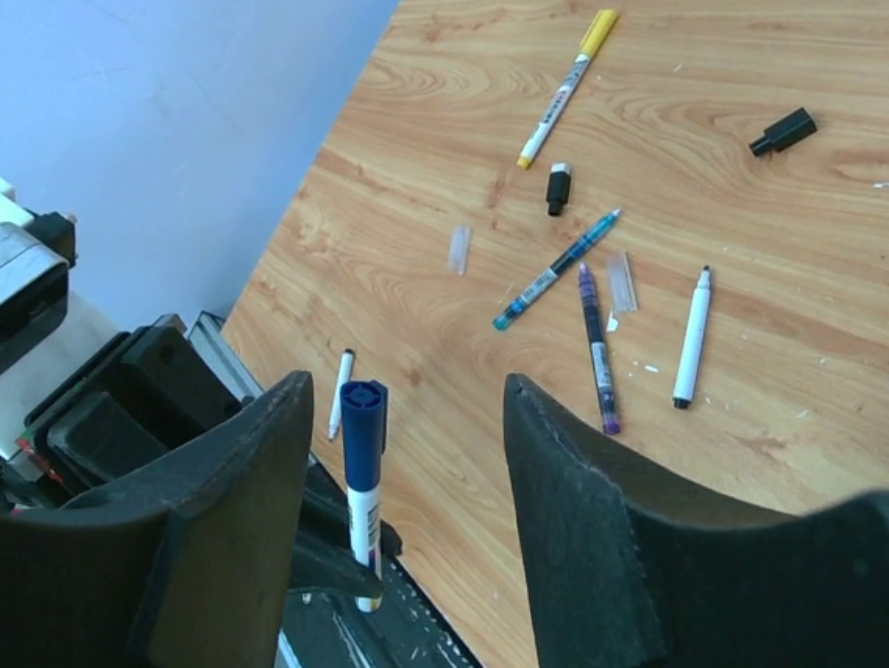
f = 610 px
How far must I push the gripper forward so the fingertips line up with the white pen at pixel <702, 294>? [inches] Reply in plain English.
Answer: Along the tool axis, the white pen at pixel <702, 294> sits beyond the tool tip by 6.0 in.
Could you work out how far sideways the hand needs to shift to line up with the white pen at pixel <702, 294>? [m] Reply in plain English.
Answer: The left/right displacement of the white pen at pixel <702, 294> relative to the tool tip is 0.176 m to the right.
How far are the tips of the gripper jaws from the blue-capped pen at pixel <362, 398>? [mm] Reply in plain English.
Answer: The blue-capped pen at pixel <362, 398> lies roughly 12 mm from the fingertips.
